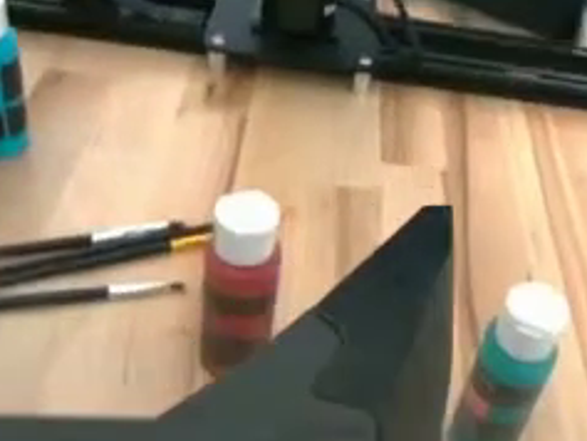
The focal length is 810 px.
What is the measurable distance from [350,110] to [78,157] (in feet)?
0.606

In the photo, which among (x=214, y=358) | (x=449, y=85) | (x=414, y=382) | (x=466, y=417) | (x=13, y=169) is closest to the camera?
(x=414, y=382)

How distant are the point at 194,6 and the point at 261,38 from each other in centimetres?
7.4

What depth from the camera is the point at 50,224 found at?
0.477m

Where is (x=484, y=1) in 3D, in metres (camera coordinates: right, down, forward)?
(0.024, -0.028, 0.097)

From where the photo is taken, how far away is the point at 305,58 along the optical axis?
0.595 m

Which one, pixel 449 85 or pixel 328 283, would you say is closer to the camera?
pixel 328 283

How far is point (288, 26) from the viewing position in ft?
1.971

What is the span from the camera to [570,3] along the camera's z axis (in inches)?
3.37

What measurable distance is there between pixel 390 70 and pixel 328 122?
80mm

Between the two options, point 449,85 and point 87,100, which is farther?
point 449,85

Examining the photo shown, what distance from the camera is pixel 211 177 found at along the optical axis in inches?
20.40

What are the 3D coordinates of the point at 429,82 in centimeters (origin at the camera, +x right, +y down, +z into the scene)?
(10.7, -10.7, 61.6)

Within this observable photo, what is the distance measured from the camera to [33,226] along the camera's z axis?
47.5 centimetres

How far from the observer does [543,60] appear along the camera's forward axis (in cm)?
63.8

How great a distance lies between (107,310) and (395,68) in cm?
29.2

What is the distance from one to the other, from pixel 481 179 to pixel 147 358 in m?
0.251

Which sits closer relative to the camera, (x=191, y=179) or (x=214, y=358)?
(x=214, y=358)

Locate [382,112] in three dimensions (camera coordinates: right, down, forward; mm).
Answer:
(66, -79, 586)

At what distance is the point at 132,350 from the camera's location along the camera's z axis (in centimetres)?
42.0

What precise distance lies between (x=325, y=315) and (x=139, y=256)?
1.306ft

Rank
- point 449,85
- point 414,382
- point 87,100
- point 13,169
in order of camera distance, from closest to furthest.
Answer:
point 414,382
point 13,169
point 87,100
point 449,85

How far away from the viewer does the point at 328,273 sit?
46.6 centimetres
